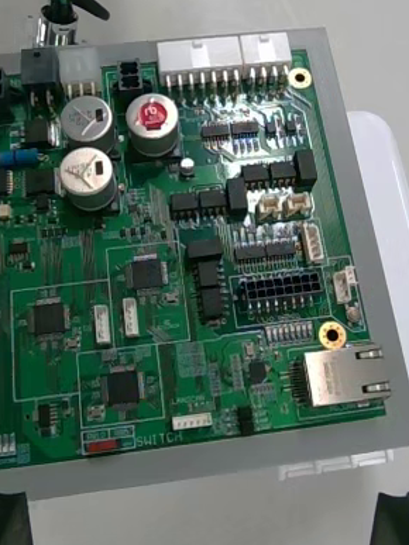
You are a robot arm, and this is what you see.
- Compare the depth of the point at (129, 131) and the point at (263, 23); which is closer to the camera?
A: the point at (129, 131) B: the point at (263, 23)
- A
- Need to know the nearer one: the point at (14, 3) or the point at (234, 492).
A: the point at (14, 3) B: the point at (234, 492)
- B
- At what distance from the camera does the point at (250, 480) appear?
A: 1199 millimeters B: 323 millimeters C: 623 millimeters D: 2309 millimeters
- B
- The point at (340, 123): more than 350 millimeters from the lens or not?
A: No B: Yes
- A
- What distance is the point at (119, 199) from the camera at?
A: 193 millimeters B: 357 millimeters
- A
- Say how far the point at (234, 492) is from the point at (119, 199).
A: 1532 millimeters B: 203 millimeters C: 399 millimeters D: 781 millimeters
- B
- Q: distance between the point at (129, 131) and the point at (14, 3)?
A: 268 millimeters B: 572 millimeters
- A
